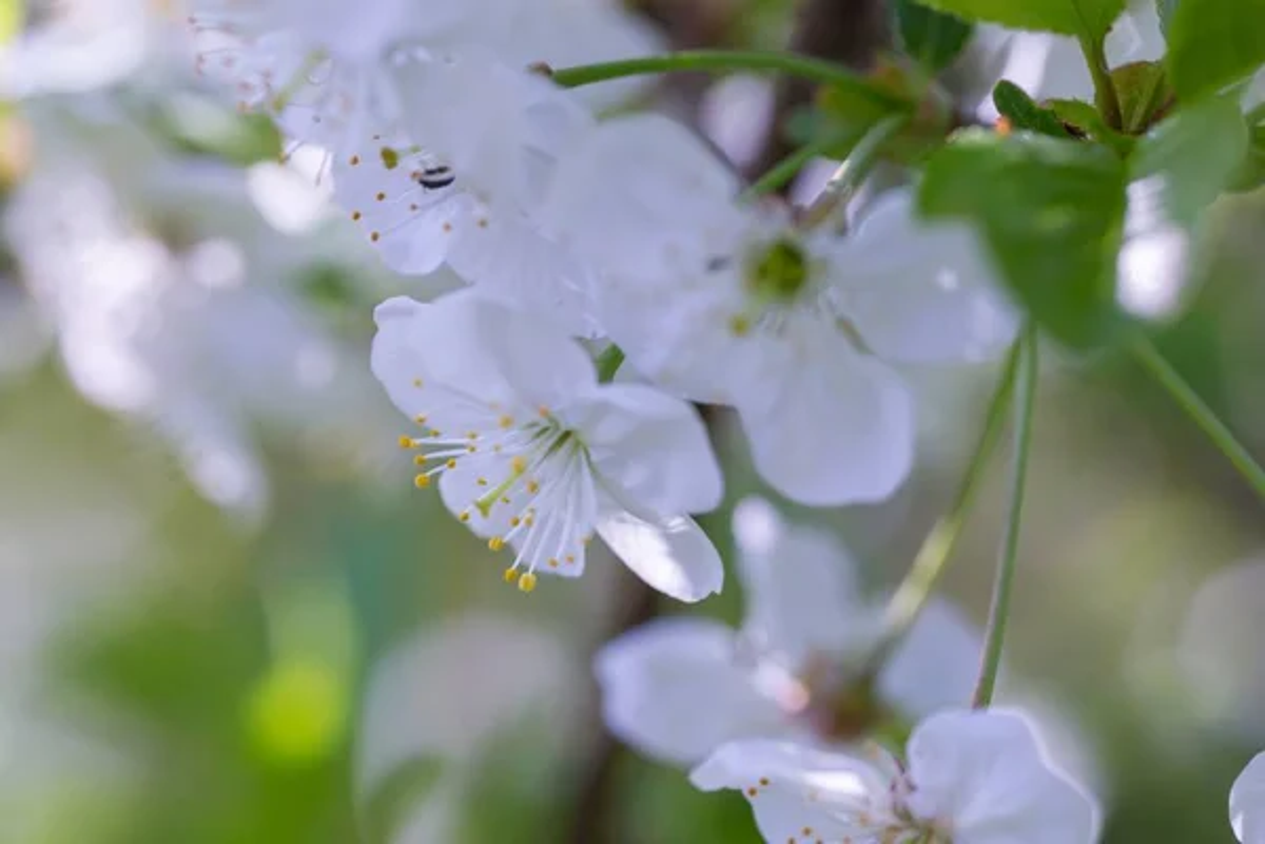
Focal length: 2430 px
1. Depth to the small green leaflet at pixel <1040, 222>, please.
Its depth is about 16.0 centimeters.
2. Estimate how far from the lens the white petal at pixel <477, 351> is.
18.6 centimeters or so.
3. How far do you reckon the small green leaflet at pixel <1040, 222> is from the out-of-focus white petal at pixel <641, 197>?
Somewhere around 3.0 centimeters.
